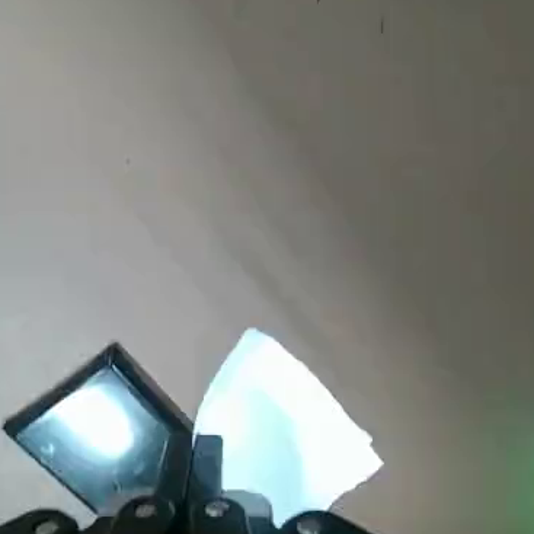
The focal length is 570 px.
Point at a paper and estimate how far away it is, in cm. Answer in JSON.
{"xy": [296, 450], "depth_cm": 17.3}
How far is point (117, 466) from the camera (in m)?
0.529
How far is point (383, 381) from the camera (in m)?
0.542
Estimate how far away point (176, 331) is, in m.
0.503
